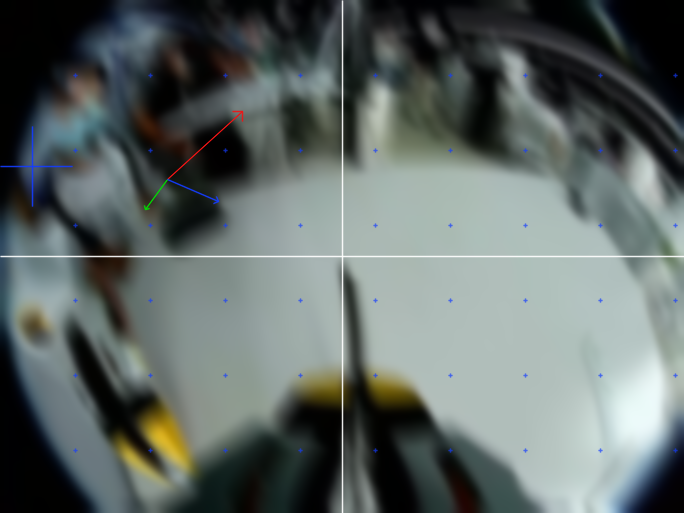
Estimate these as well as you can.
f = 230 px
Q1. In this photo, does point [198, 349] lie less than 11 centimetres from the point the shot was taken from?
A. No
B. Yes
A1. A. No

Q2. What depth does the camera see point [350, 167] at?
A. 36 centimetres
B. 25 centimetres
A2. A. 36 centimetres

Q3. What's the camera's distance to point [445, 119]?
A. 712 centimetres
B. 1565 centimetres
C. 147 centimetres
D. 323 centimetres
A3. D. 323 centimetres

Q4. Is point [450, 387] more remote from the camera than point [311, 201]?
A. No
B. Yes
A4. A. No

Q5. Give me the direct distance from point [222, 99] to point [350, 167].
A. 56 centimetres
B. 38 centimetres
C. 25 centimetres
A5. C. 25 centimetres

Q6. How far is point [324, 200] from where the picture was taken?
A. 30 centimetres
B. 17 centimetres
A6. A. 30 centimetres

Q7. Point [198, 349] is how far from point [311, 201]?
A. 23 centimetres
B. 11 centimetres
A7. A. 23 centimetres

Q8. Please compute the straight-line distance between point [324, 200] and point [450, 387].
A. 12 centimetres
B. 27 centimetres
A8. B. 27 centimetres

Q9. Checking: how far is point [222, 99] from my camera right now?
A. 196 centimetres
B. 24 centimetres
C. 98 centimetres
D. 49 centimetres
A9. B. 24 centimetres

